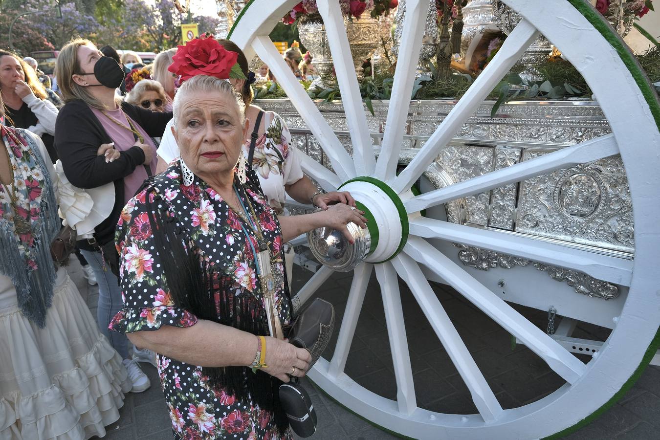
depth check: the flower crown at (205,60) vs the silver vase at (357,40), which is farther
I think the silver vase.

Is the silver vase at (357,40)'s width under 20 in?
Yep

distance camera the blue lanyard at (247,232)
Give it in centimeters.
Approximately 131.2 cm.

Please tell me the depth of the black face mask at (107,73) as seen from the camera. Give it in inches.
Close to 79.1 in.

